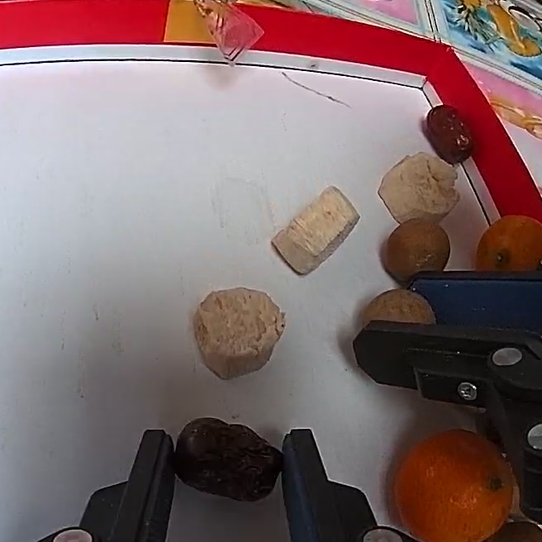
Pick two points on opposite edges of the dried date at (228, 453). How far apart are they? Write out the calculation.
Actual span ≈ 1.8 cm
Endpoints: (218, 495), (236, 423)
Apparent span = √((236 − 218)² + (495 − 423)²) = 74 px
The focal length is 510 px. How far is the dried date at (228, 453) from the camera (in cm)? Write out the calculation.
Depth = focal length × actual span ÷ apparent span = 510 × 1.8 ÷ 74 = 12.4 cm
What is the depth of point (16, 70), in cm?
17.1
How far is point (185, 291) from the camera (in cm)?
15.0
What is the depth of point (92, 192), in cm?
15.7
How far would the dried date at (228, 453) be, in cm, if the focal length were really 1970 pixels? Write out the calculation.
Depth = focal length × actual span ÷ apparent span = 1970 × 1.8 ÷ 74 = 47.9 cm
